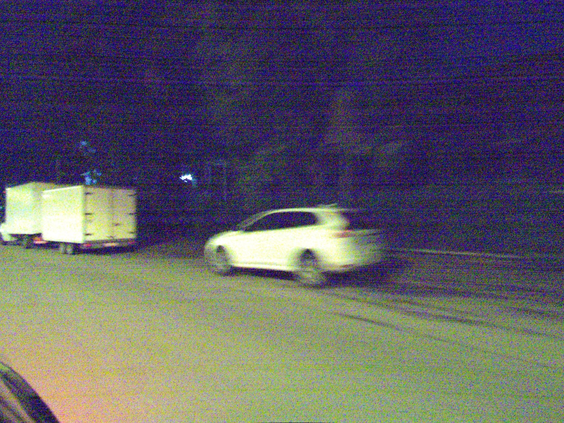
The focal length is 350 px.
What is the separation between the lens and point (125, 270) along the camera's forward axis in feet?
34.0

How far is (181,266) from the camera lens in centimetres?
1107

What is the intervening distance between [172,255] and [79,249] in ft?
15.2

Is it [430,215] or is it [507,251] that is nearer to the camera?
[507,251]

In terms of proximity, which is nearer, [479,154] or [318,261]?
[318,261]

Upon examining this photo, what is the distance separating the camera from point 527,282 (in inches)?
260

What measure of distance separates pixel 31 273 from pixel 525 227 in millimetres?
13149

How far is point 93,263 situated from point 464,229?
38.8 ft

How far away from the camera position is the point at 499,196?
869cm

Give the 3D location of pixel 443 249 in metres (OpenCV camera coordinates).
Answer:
(4.68, 1.07, 9.96)

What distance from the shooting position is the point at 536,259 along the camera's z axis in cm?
820

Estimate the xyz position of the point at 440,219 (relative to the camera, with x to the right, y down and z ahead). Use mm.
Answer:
(4502, 209, 9796)

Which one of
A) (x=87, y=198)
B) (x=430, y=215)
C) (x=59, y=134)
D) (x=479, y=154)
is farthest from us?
(x=59, y=134)

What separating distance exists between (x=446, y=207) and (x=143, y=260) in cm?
1020

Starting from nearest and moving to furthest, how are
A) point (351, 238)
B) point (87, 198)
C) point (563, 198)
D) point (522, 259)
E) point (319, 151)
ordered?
point (351, 238), point (563, 198), point (522, 259), point (319, 151), point (87, 198)

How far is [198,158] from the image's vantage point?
2002cm

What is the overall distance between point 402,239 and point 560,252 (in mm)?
3997

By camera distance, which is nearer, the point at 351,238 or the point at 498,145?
the point at 351,238

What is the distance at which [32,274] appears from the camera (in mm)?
9987

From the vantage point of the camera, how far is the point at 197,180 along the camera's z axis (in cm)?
2399

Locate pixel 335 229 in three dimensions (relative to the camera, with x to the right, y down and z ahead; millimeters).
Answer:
(1052, 345, 6807)

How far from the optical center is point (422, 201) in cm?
997

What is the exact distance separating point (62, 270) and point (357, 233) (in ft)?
29.0
